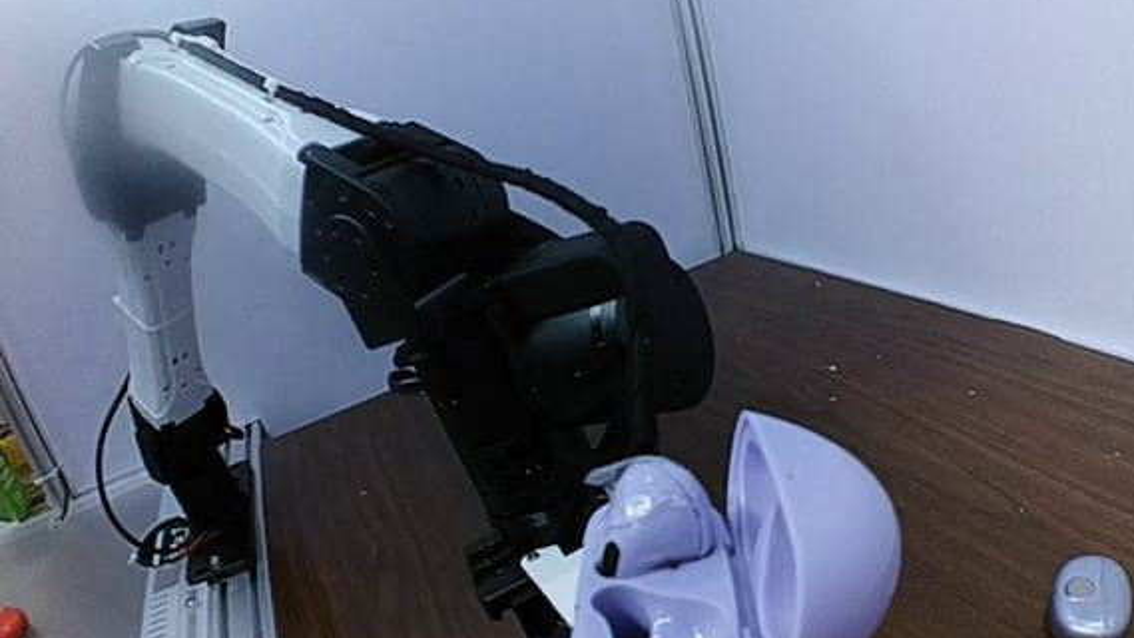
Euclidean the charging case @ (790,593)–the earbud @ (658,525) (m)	0.020
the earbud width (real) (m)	0.014
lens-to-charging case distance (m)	0.068
